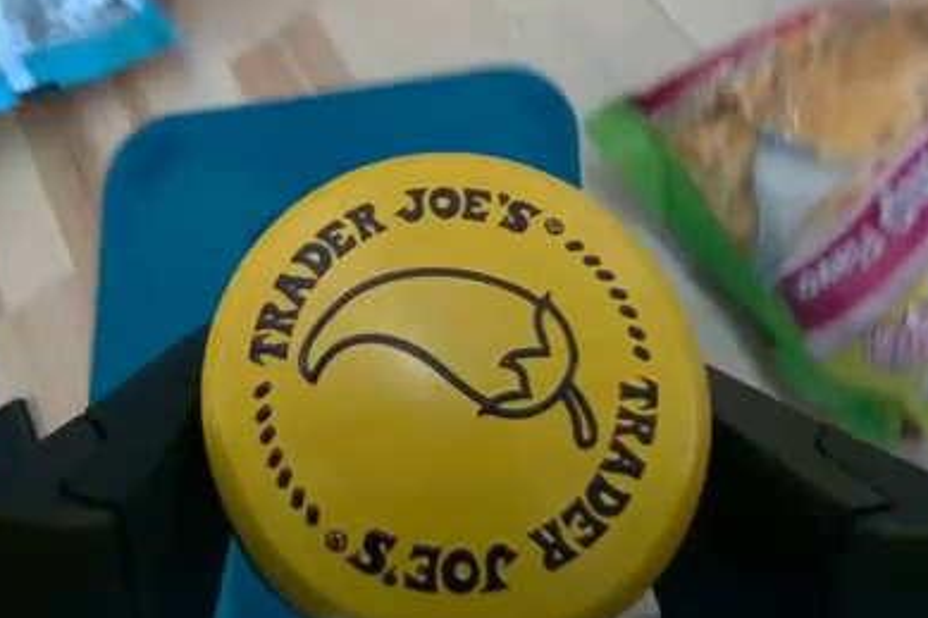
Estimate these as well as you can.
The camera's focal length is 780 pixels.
how far is the yellow lid at <459, 406> away from the gripper tips
A rough figure will do.
=> The yellow lid at <459, 406> sits 38 mm from the gripper's fingertips.
